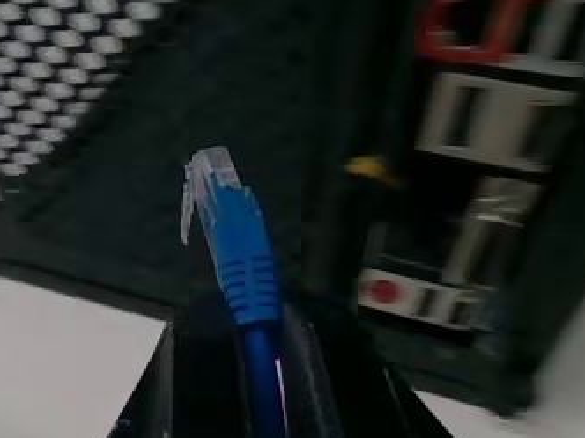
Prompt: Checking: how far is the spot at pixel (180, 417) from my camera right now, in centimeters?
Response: 6.7 centimeters

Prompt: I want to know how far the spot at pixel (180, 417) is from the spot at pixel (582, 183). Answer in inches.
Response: 5.0 inches

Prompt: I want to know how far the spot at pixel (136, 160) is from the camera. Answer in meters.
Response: 0.192 meters

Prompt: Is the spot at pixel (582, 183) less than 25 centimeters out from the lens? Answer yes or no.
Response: yes

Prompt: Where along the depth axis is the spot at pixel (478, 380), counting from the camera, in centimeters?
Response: 21.5 centimeters

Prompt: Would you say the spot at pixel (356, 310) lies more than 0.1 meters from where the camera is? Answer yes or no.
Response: yes

